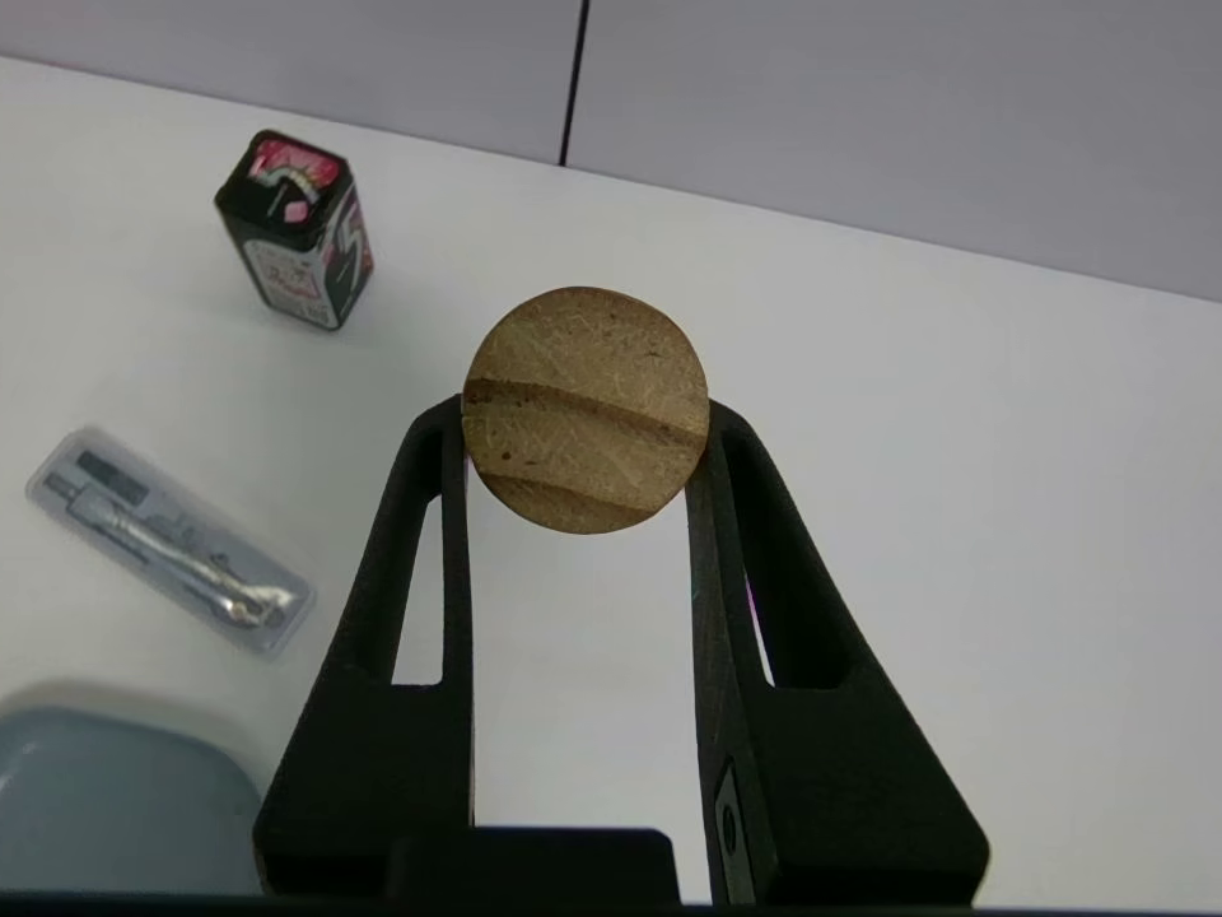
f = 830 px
Does the tan wooden cylinder seen at 587,408 measure wider than 50 mm across?
1) No
2) Yes
-> 1)
Give the 3D distance separating the tan wooden cylinder seen at 587,408 and the dish seen at 60,814.
1) 158 mm
2) 320 mm
-> 2)
